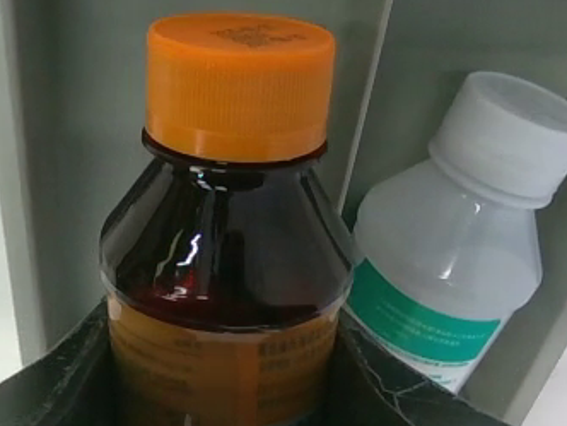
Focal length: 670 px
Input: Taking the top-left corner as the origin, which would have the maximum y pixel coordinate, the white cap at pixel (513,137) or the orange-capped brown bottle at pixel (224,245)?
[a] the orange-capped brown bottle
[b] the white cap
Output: a
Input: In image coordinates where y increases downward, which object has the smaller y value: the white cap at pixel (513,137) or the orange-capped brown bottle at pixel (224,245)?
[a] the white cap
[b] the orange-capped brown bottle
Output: a
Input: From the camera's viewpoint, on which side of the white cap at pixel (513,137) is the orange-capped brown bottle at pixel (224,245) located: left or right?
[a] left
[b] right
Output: a
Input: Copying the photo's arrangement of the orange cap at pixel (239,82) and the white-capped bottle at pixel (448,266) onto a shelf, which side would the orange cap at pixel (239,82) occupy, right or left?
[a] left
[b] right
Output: a
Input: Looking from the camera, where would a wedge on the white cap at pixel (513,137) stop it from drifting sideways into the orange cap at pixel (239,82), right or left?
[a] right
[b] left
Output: b
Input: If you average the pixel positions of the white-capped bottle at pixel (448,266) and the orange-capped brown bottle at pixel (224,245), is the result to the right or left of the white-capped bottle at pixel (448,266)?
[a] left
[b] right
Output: a
